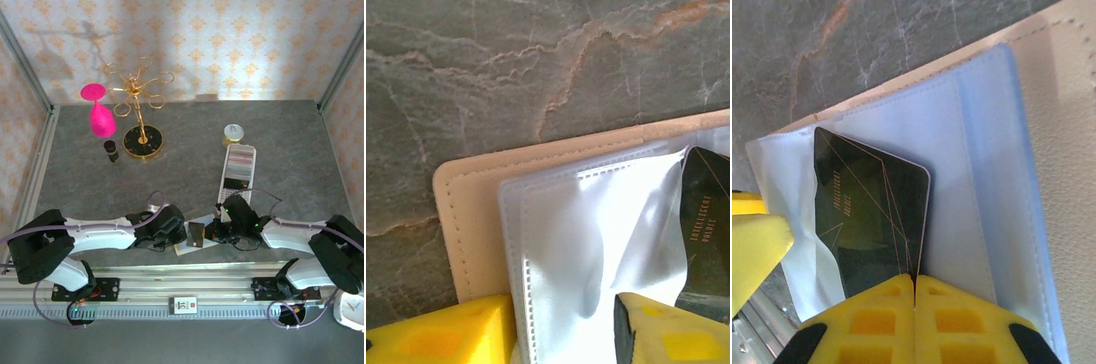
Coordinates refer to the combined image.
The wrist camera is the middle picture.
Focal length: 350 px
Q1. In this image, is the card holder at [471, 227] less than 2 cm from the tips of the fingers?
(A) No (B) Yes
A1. A

